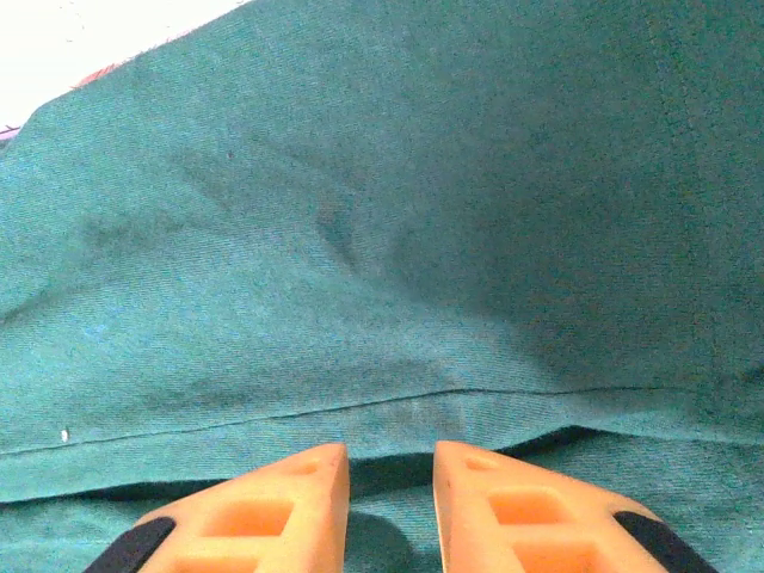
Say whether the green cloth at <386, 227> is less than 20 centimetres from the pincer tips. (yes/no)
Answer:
Yes
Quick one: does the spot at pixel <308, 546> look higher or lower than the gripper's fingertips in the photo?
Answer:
Lower
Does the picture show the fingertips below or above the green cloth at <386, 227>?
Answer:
Below
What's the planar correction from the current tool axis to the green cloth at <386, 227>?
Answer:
0.1 centimetres left / 3.1 centimetres up
